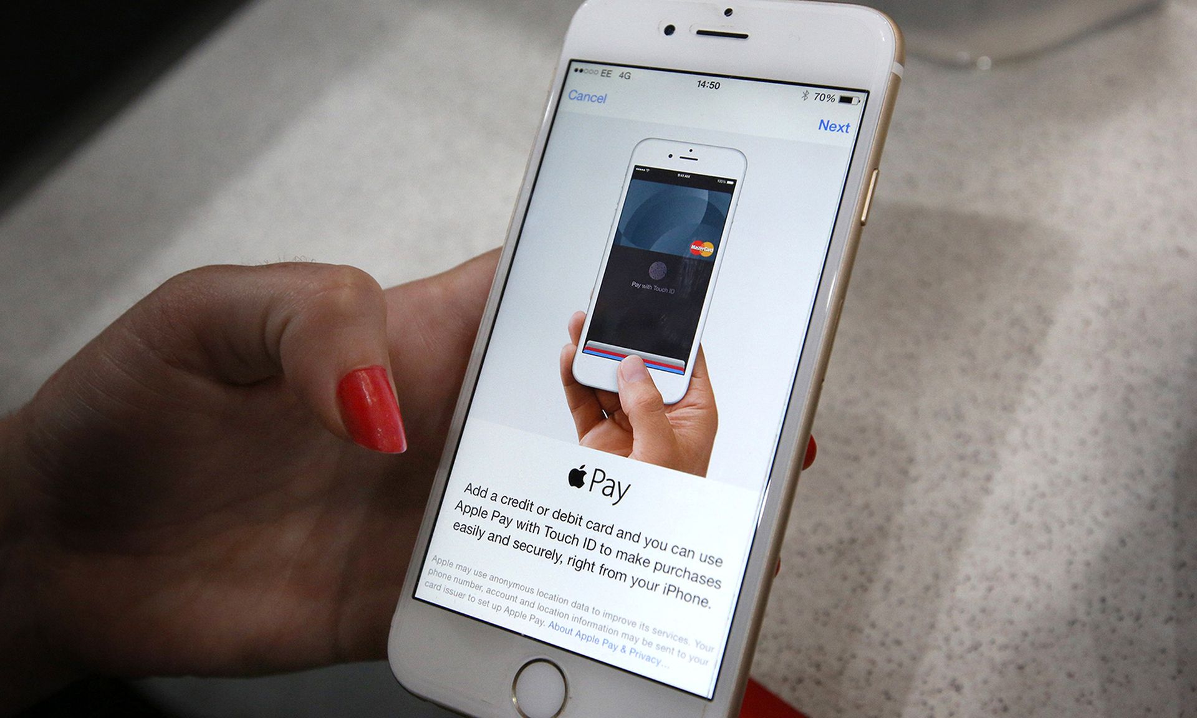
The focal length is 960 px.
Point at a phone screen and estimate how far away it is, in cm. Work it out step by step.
Location: (572, 449)
Edge pixels: (558, 645), (725, 80)
Apparent size = √((725 − 558)² + (645 − 80)²) = 589 px
Actual size ≈ 10.2 cm
Depth = focal length × actual size / apparent size = 960 × 10.2 / 589 = 16.6 cm
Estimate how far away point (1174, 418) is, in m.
0.19
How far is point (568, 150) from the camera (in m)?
0.18
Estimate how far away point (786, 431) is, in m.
0.16
